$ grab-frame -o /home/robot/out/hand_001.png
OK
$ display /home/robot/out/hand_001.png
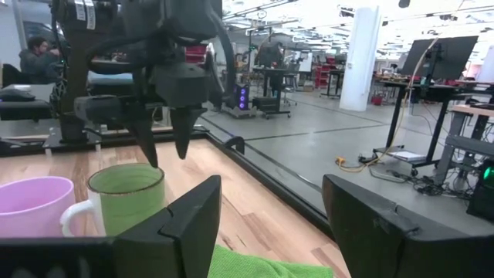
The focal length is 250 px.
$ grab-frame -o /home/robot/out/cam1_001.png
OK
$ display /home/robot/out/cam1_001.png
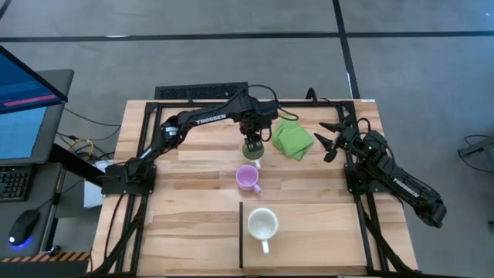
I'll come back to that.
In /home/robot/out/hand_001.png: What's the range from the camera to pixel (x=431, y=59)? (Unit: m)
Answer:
2.62
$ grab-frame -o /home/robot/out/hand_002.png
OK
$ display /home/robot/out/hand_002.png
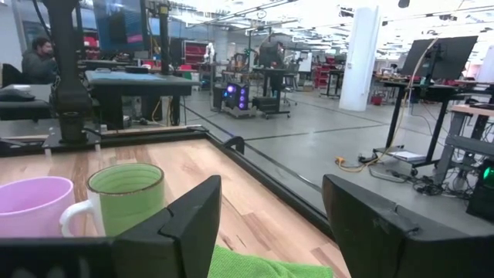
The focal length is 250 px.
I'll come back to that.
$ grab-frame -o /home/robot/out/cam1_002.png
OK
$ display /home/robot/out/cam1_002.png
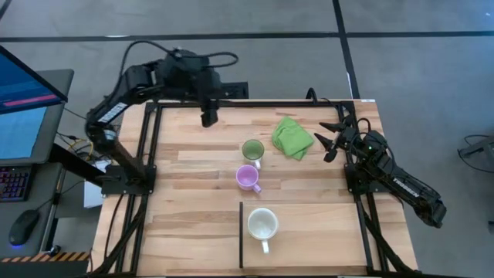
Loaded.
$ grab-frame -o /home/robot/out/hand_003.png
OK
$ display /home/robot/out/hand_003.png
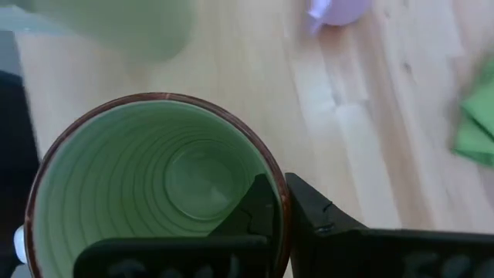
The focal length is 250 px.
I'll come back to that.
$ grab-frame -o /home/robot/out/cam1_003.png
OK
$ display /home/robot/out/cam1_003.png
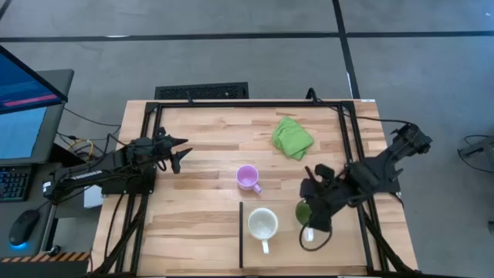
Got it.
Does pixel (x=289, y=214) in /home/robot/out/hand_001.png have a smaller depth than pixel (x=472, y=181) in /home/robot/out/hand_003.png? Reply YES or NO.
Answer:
NO.
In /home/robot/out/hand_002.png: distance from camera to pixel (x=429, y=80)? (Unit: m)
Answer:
2.62
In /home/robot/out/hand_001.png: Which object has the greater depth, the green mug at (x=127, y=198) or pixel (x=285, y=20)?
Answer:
pixel (x=285, y=20)
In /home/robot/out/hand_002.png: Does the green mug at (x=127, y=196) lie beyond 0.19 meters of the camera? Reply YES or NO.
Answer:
YES.
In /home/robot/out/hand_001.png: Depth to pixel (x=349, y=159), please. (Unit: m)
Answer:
3.15
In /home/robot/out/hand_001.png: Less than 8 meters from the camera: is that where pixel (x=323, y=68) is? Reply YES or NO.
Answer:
YES.
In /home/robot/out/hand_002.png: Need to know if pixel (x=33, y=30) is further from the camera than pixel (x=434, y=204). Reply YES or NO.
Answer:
YES.
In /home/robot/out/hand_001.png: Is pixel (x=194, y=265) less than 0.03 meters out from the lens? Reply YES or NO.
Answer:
NO.
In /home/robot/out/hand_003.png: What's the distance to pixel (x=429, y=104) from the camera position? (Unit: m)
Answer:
0.32
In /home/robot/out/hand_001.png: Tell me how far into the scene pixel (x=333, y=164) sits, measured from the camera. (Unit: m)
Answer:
2.96
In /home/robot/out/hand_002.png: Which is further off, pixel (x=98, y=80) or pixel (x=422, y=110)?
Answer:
pixel (x=422, y=110)
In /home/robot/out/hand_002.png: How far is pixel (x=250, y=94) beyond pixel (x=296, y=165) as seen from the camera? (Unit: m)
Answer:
2.46
